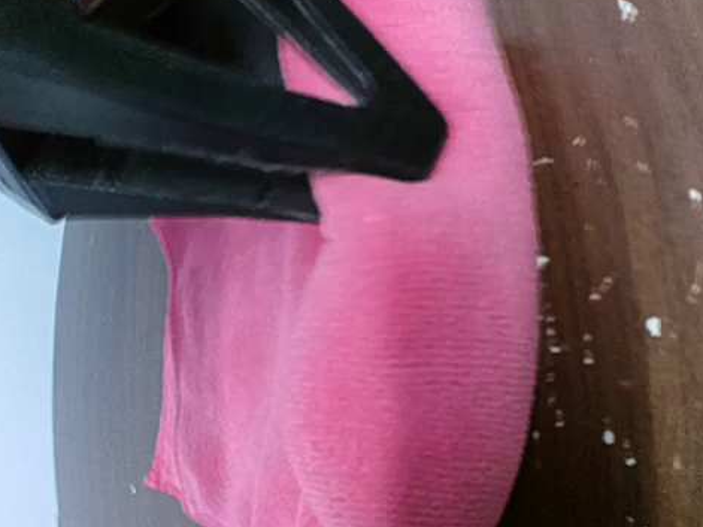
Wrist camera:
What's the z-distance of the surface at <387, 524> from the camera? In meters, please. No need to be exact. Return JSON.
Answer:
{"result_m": 0.06}
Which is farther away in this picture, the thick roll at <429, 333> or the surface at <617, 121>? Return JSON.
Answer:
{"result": "surface at <617, 121>"}
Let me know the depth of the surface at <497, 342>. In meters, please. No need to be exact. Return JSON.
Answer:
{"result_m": 0.07}
